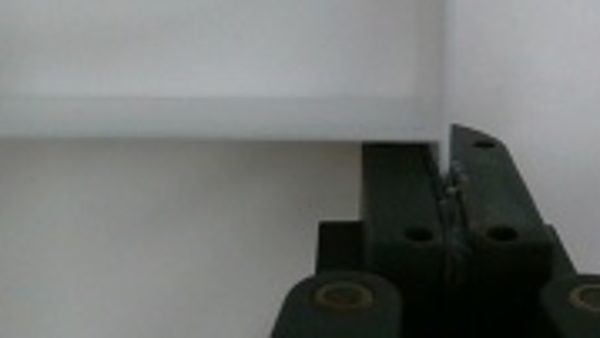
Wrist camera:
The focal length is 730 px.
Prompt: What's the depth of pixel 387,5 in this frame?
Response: 17.1 cm

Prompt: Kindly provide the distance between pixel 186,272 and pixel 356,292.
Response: 11.8 cm

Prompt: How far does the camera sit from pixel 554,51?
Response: 17.0 cm

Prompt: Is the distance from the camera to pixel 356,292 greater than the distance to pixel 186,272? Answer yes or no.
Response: no

